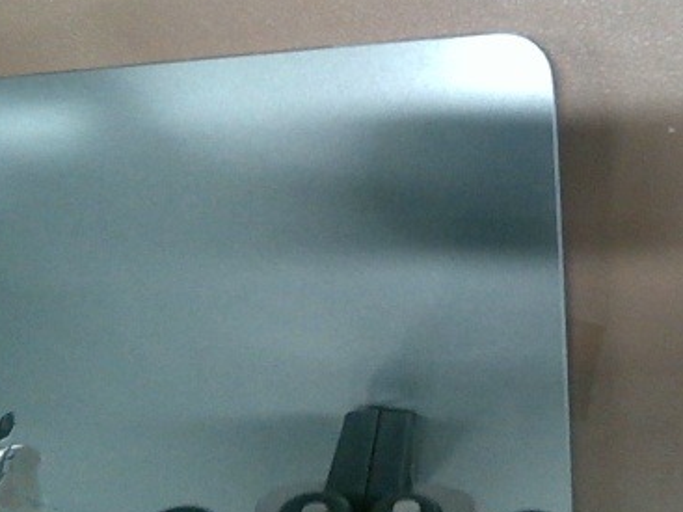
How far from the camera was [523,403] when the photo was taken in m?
0.153

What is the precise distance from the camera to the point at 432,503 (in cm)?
12.2

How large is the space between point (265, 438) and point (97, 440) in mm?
50

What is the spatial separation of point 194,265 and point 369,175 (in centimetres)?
5.0

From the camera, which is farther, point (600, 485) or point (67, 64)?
point (67, 64)

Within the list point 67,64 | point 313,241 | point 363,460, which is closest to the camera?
point 363,460

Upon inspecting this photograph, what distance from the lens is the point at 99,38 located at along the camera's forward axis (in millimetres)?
178

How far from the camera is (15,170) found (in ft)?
0.614

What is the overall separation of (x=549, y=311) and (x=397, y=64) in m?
0.059

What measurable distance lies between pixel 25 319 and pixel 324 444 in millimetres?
86

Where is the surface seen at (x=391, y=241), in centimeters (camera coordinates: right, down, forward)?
(1.1, -0.3, 15.4)

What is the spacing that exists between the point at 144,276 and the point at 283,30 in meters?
0.068

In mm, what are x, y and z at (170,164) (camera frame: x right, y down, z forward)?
(-39, -21, 170)

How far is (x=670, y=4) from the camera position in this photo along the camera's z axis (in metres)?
0.129

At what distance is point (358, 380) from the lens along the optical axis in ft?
0.548

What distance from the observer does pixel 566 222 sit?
148 mm

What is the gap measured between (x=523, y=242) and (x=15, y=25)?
0.137 metres

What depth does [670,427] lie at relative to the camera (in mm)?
150

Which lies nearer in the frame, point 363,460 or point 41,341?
point 363,460

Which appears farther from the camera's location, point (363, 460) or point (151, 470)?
point (151, 470)

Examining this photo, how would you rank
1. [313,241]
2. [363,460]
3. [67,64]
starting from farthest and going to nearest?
1. [67,64]
2. [313,241]
3. [363,460]

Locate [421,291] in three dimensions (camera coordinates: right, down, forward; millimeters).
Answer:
(17, 7, 155)

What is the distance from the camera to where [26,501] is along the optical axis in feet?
0.712
